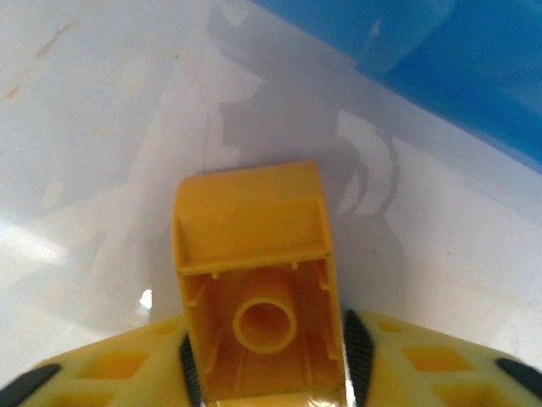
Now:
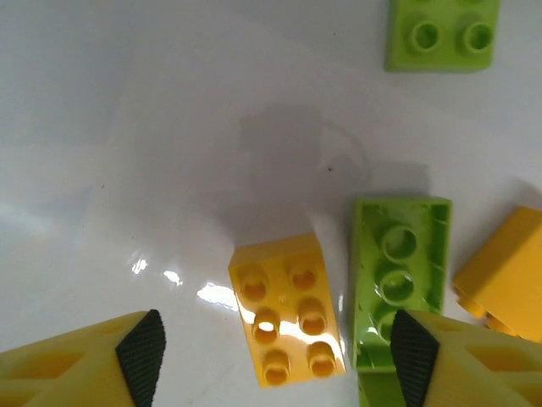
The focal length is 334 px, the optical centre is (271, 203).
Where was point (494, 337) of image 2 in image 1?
on the gripper
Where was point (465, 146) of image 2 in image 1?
out of view
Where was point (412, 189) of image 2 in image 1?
out of view
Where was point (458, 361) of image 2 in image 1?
on the gripper
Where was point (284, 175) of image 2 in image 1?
out of view
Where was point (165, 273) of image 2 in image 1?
out of view
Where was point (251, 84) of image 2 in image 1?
out of view
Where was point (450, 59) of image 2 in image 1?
out of view
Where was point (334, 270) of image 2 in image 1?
out of view
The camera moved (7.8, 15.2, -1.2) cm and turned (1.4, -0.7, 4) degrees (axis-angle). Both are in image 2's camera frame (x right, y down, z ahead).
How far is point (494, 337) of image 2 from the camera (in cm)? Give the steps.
In image 1: it moves with the camera, so can't triangulate
Estimated depth ~ 7.2 cm
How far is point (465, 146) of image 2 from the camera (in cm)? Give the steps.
In image 1: out of view, so can't triangulate
Estimated depth ~ 11.9 cm
